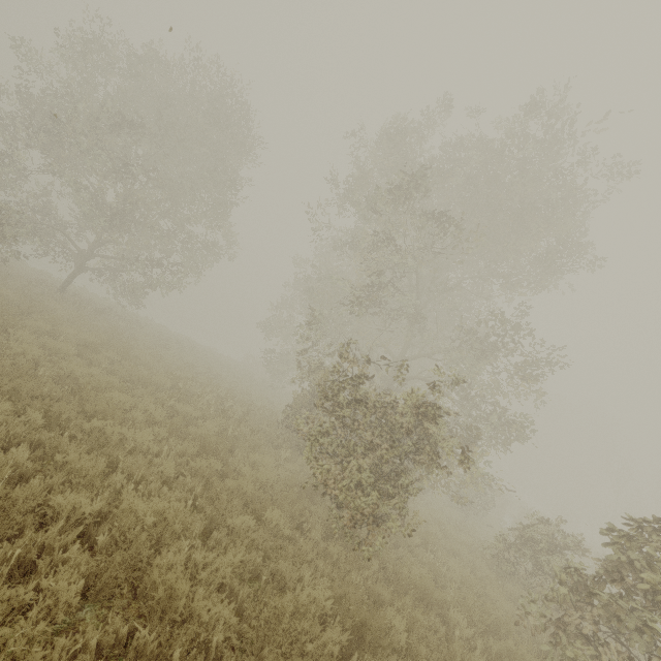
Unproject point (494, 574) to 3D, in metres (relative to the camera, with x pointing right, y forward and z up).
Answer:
(4.29, 8.66, -6.40)

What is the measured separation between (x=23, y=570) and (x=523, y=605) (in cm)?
795

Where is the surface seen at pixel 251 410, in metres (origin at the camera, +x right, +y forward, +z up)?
(-3.08, 12.88, -3.12)

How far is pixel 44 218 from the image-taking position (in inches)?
786

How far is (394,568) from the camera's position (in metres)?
6.35

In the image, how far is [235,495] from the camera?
603 centimetres

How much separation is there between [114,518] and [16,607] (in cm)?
140

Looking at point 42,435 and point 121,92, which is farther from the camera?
point 121,92

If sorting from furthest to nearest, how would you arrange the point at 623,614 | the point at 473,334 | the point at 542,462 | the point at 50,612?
1. the point at 542,462
2. the point at 473,334
3. the point at 623,614
4. the point at 50,612

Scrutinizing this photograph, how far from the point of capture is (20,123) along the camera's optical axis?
15883 millimetres

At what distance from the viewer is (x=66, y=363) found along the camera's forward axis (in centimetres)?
783

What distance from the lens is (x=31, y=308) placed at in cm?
1123

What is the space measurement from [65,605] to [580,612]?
7.45 metres

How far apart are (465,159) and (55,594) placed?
1874cm

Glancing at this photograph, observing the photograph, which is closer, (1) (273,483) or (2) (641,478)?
(1) (273,483)

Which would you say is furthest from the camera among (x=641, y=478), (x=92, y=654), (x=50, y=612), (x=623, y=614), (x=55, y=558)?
(x=641, y=478)

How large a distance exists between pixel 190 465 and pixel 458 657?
5008 millimetres

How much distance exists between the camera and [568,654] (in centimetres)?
538

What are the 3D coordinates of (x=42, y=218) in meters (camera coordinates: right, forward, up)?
(-15.65, 17.98, 6.10)

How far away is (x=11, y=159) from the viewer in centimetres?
1541

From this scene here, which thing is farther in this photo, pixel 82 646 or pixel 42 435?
pixel 42 435

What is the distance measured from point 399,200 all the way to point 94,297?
22.7 metres
